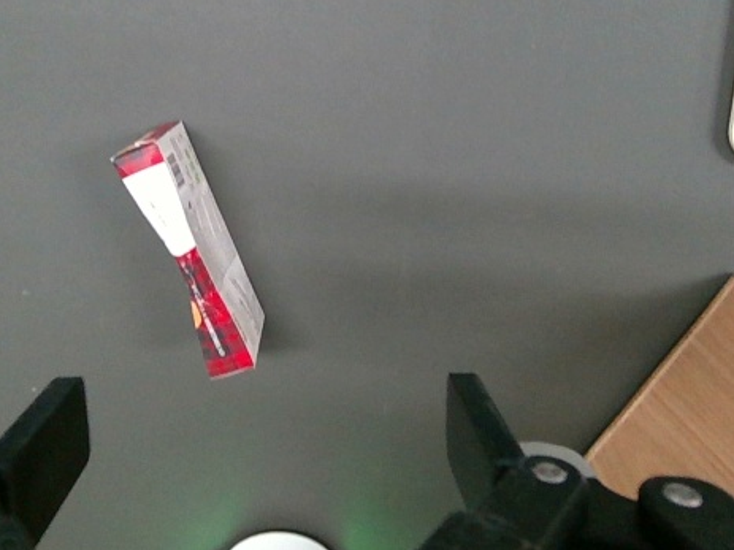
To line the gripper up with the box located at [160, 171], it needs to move 10.3 centimetres left.
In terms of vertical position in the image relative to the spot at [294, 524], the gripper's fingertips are further up.
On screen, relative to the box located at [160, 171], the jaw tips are lower.
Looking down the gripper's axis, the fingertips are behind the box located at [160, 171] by 33.5 centimetres.
